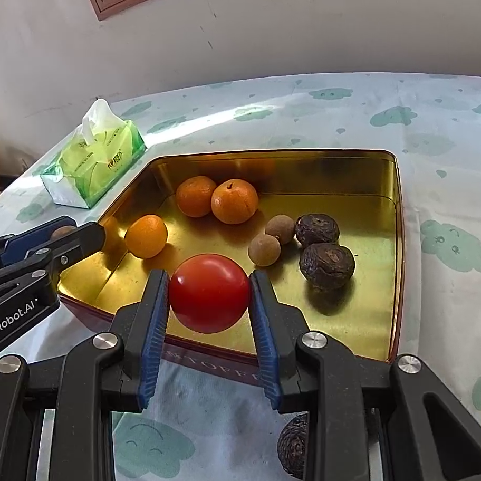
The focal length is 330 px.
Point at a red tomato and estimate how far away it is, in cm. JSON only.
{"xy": [208, 288], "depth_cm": 10.8}
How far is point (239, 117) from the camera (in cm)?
46.8
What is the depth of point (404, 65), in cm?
50.4
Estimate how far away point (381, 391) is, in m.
0.062
